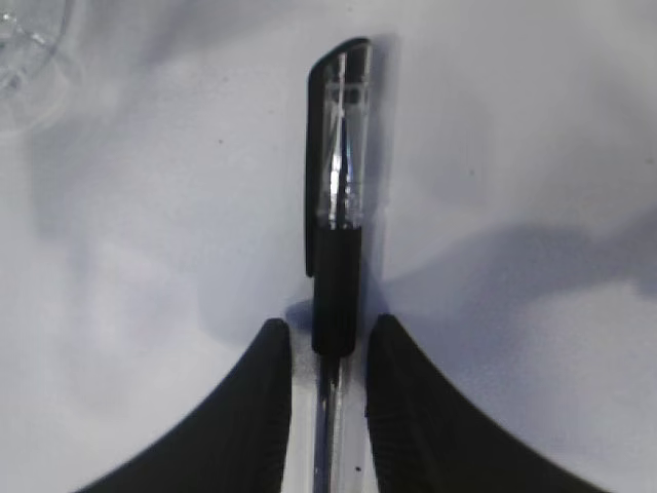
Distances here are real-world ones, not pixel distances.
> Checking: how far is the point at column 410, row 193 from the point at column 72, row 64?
Straight line: 8.2cm.
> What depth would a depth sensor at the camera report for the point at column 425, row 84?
Roughly 10.5cm.
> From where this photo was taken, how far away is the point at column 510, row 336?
11.6cm or so.
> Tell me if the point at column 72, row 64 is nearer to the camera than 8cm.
No
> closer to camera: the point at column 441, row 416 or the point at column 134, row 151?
That would be the point at column 441, row 416.
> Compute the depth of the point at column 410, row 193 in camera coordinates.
11.1cm.
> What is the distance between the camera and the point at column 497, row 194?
Estimated at 10.9cm.
